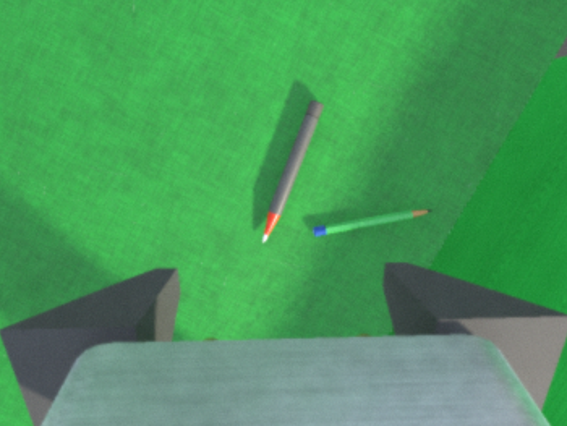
Distance from the end of the fingers to the pencil at (366, 222), please. Answer in a sentence.
Measured at the fingertips, my distance to the pencil at (366, 222) is 276mm.

What's the approach-axis offset to the marker at (294, 164) from the fingertips? Answer in a sentence.
Along the gripper's pointing direction, the marker at (294, 164) lies ahead of the fingertips by 246mm.

For the surface at (34, 195), what's the left/right correction for the gripper? Answer in a sentence.
The lateral offset of the surface at (34, 195) from the gripper fingertips is 231mm left.

Relative to my gripper, is the marker at (294, 164) on the left or the right? Answer in a sentence.
The side of the gripper that the marker at (294, 164) is on is the right.

Relative to my gripper, is the surface at (51, 305) on the left or the right? Answer in a sentence.
With the gripper as reference, the surface at (51, 305) sits to the left.

I need the approach-axis distance from the fingertips to the surface at (51, 305). Answer in a sentence.
To be level with the surface at (51, 305), the gripper must still advance 217mm.

From the wrist camera's point of view, how high or low is the surface at (51, 305) relative to the gripper's aim? Answer in a sentence.
In the eye-in-hand camera, the up/down gap between the gripper's aim and the surface at (51, 305) is 192mm down.

How far in the gripper's pointing direction does the surface at (34, 195) lie beyond the fingertips? Answer in a sentence.
Along where the gripper points, the separation between its tips and the surface at (34, 195) is 248mm.

